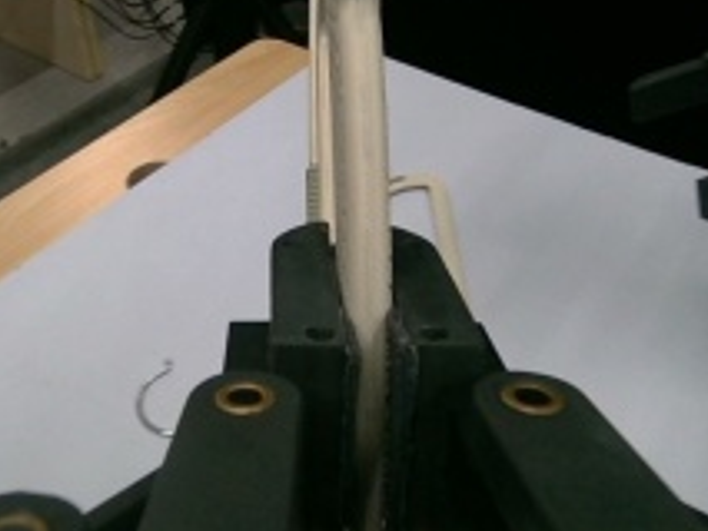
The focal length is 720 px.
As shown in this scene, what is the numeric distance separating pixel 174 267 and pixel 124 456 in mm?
146

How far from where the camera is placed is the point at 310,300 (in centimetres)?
8.8

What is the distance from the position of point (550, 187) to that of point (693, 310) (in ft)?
0.45

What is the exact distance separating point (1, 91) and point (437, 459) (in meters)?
1.90

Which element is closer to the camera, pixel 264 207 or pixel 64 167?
pixel 264 207

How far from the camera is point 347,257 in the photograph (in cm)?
8.8

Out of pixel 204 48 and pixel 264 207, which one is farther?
pixel 204 48

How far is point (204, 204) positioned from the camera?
54.3cm

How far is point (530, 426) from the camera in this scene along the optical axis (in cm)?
7.1

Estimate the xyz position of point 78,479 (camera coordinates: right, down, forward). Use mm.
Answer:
(-151, 117, 383)

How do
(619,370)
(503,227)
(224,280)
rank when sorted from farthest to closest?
(503,227)
(224,280)
(619,370)

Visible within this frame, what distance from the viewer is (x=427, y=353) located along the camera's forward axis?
0.264 feet

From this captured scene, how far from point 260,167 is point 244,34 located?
1.19m

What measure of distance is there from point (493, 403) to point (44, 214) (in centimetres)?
55.1

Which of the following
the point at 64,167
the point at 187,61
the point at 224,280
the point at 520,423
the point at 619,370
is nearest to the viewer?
the point at 520,423

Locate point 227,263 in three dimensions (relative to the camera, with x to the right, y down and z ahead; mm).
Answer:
(-89, -1, 500)

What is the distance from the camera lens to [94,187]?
579 mm

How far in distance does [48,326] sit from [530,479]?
1.464 feet

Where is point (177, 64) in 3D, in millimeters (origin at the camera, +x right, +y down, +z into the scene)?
(-391, -446, 1552)

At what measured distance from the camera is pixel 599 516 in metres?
0.06

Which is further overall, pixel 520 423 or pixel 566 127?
pixel 566 127

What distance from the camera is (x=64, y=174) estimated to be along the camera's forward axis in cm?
59.1

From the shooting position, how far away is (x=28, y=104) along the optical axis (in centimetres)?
165.6
